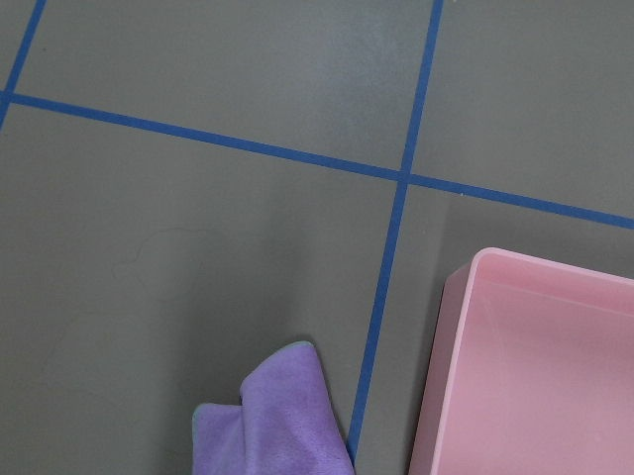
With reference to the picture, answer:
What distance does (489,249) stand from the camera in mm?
322

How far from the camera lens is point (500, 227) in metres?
0.428

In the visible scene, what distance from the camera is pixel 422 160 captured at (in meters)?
0.439

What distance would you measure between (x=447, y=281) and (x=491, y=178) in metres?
0.111

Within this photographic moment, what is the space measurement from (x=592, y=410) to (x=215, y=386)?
1.088 ft

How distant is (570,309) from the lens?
16.21 inches

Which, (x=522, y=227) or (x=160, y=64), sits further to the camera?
(x=160, y=64)

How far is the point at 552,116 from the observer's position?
0.445 metres

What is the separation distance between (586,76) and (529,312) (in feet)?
0.794

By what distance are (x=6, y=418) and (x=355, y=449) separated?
0.310 metres

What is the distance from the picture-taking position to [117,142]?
1.458 feet

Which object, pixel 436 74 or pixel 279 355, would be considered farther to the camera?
pixel 436 74

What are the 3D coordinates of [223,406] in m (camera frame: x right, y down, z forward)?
(-0.080, 0.144, 0.388)

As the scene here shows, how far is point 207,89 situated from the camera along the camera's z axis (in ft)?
1.484

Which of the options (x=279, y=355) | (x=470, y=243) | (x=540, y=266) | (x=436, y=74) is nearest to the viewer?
(x=540, y=266)

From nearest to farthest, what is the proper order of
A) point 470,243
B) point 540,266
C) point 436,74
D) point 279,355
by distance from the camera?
point 540,266 → point 279,355 → point 470,243 → point 436,74

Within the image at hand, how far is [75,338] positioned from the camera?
415mm

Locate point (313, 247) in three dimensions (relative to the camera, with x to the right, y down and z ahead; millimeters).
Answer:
(-4, 11, 426)

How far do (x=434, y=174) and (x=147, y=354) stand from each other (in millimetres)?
313

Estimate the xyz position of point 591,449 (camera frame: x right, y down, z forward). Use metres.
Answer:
(0.236, 0.184, 0.393)

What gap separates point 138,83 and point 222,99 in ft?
0.282

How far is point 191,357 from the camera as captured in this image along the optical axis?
1.350ft

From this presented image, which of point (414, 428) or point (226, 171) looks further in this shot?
point (226, 171)
